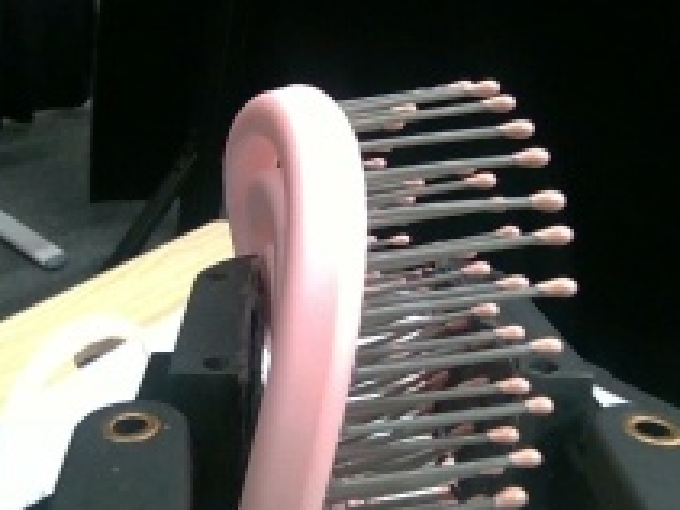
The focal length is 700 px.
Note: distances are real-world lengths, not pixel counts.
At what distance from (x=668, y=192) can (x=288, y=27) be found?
33.31 inches

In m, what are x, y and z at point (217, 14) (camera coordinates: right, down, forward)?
(-0.263, -0.511, 1.485)

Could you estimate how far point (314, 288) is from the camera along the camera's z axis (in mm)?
67

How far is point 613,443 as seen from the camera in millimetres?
72

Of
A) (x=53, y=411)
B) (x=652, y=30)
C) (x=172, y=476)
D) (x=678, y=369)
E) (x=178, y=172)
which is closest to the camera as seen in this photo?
(x=172, y=476)

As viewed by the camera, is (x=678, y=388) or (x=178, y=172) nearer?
(x=678, y=388)

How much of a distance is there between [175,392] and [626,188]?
129.2 centimetres

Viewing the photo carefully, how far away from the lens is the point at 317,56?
153.2cm

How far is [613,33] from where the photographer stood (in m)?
1.21

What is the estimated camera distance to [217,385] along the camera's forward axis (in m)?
0.08

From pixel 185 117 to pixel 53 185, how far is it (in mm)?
593

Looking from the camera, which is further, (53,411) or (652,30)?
(652,30)

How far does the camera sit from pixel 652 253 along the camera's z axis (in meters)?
1.26

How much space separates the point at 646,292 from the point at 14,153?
69.54 inches

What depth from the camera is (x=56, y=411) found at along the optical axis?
436mm

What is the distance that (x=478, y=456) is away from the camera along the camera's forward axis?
0.279 ft

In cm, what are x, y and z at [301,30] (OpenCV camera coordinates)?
(-8.8, -49.0, 153.9)
